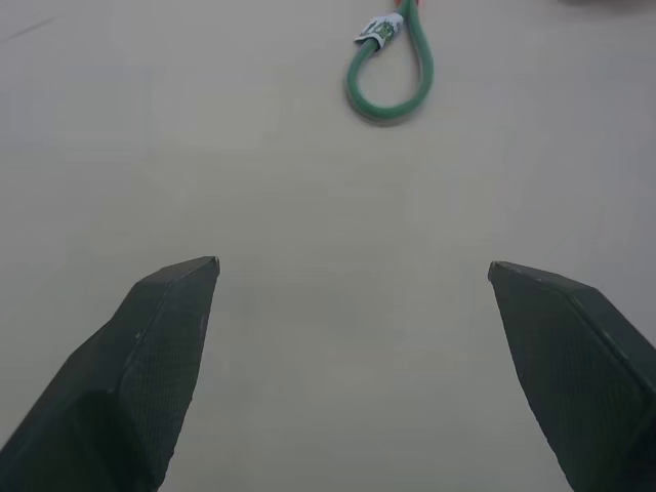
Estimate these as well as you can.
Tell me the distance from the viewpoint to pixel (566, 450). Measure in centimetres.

Roughly 6.9 cm.

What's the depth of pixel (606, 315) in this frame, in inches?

About 2.7 in from the camera.

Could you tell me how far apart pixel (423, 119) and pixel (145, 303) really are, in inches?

That's roughly 6.2 in.

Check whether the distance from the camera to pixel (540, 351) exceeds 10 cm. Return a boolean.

False

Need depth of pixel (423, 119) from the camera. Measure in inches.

About 7.4 in from the camera.

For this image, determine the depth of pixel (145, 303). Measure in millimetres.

Approximately 68 mm.

